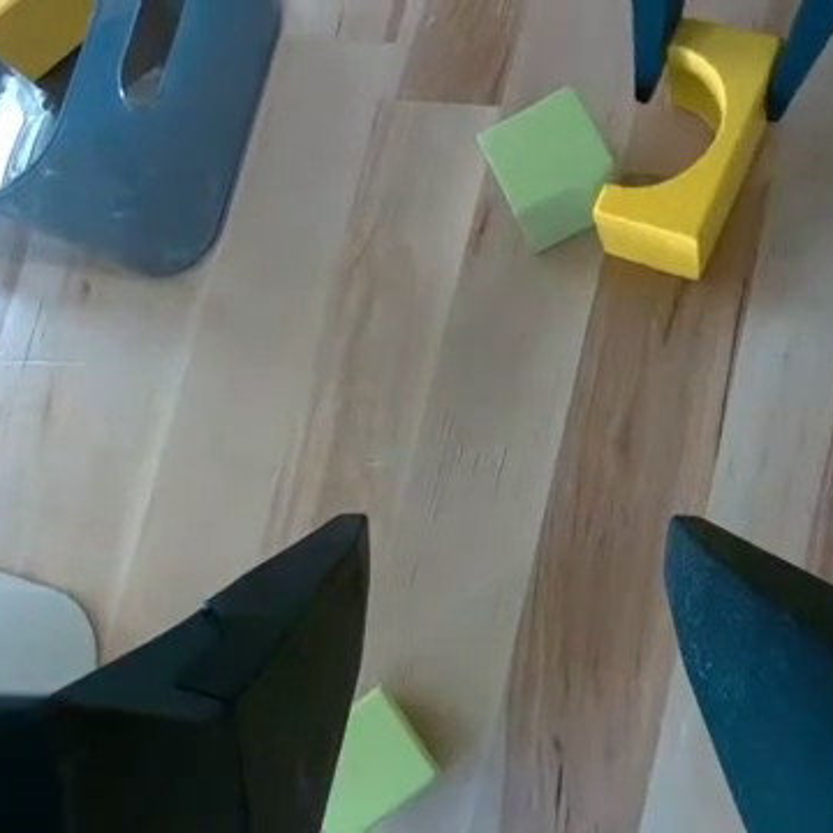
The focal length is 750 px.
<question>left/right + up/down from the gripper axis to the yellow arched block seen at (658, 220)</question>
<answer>right 4.1cm, up 3.8cm</answer>
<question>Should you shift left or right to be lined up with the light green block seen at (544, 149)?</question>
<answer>right</answer>
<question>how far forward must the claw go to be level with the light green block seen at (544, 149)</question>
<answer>12.7cm</answer>
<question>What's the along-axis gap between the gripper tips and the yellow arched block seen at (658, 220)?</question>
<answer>10.7cm</answer>
